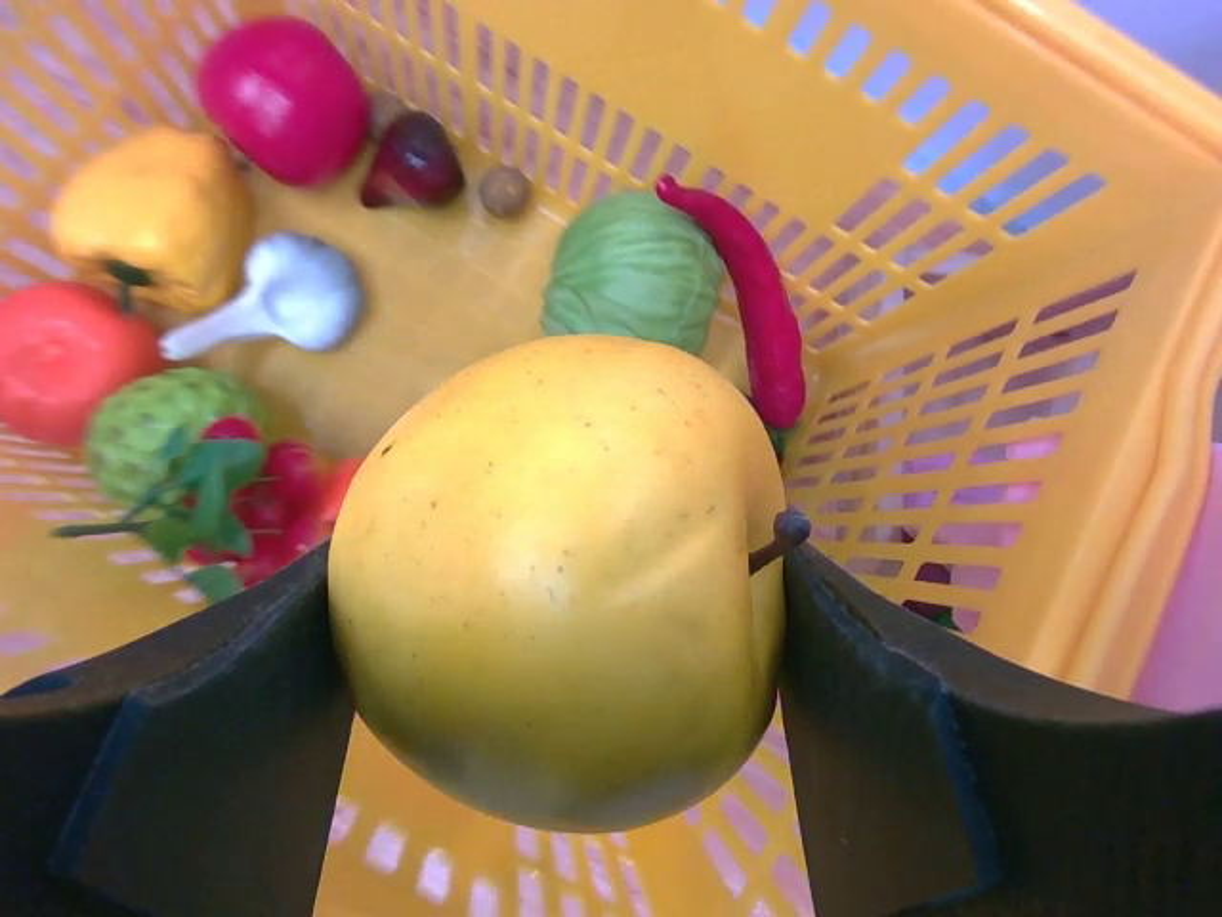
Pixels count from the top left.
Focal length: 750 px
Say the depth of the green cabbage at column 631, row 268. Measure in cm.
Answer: 33.0
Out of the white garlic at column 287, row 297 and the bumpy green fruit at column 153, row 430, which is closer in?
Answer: bumpy green fruit
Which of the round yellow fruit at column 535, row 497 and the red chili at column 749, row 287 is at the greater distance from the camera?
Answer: red chili
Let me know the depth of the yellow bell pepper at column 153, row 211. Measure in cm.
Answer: 33.5
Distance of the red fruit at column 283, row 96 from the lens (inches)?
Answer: 13.8
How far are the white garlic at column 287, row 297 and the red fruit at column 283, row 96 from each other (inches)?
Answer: 3.8
